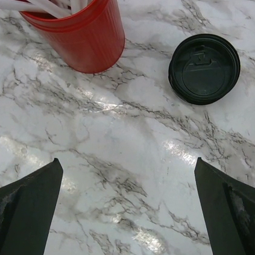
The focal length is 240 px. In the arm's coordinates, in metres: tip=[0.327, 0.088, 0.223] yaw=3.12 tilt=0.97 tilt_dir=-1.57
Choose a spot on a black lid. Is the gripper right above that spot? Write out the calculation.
Black lid: at (204, 69)
Where the gripper would land: (138, 162)
Error right in the picture ≈ 0.095 m
Error up in the picture ≈ 0.129 m
Picture right, in the arm's axes = (cos(yaw), sin(yaw)) = (cos(3.12), sin(3.12)) = (-1.000, 0.022)
Picture up, in the arm's axes = (-sin(yaw), cos(yaw)) = (-0.022, -1.000)
Move = error right * picture right + error up * picture up = 0.095 * (-1.000, 0.022) + 0.129 * (-0.022, -1.000) = (-0.098, -0.127) m
New position = tip + move = (0.327, 0.088) + (-0.098, -0.127) = (0.229, -0.039) m
Distance to move = sqrt((-0.098)^2 + (-0.127)^2) = 0.160 m
Lined up (within 0.02 m)? 0.160 >= 0.02, so no
